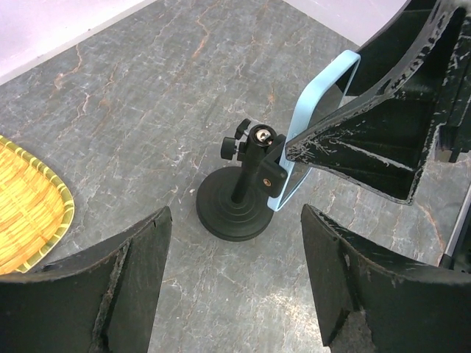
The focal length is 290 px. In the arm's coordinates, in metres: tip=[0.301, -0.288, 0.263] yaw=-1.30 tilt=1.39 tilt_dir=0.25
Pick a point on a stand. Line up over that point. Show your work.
Stand: at (232, 213)
Going straight down, the gripper lands at: (217, 288)
Offset right in the image ≈ 0.017 m
Offset up in the image ≈ 0.094 m
Image right, in the arm's axes = (cos(yaw), sin(yaw)) = (cos(-1.30), sin(-1.30)) = (0.267, -0.964)
Image up, in the arm's axes = (-sin(yaw), cos(yaw)) = (0.964, 0.267)
Move = offset right × image right + offset up × image up = 0.017 × (0.267, -0.964) + 0.094 × (0.964, 0.267) = (0.095, 0.009) m
Goal = tip + move = (0.301, -0.288) + (0.095, 0.009) = (0.396, -0.279) m
Length of the move = √(0.095² + 0.009²) = 0.095 m
Lined up before moving (within 0.02 m)? 0.095 ≥ 0.02, so no
